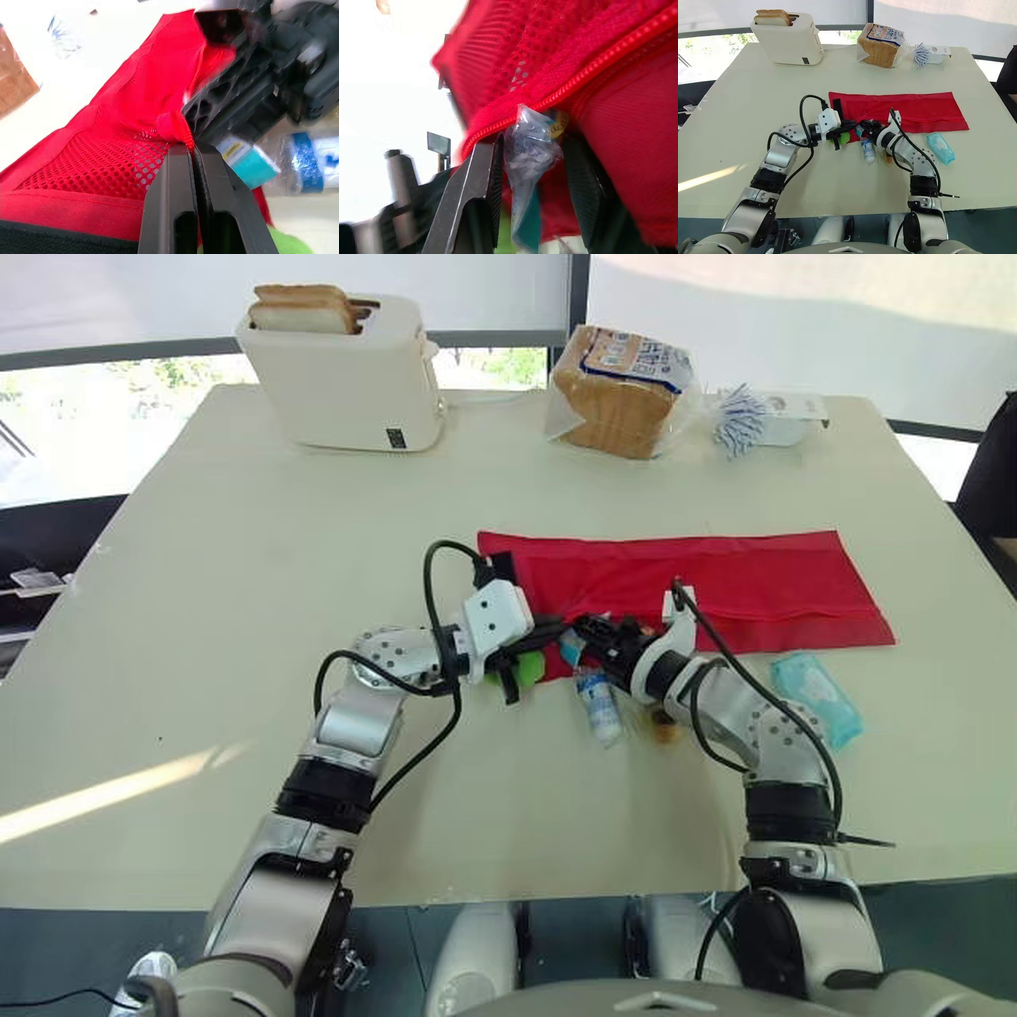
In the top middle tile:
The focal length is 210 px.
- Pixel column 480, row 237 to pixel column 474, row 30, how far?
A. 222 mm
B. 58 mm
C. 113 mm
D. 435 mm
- C.
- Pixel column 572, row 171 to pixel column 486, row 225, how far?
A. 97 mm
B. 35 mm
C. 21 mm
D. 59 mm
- B.
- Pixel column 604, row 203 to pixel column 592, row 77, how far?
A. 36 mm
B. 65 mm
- A.
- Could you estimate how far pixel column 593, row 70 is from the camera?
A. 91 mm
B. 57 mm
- B.
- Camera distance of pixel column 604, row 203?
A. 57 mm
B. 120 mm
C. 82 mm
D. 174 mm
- A.
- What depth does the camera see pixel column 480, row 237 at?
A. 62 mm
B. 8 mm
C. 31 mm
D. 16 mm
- A.
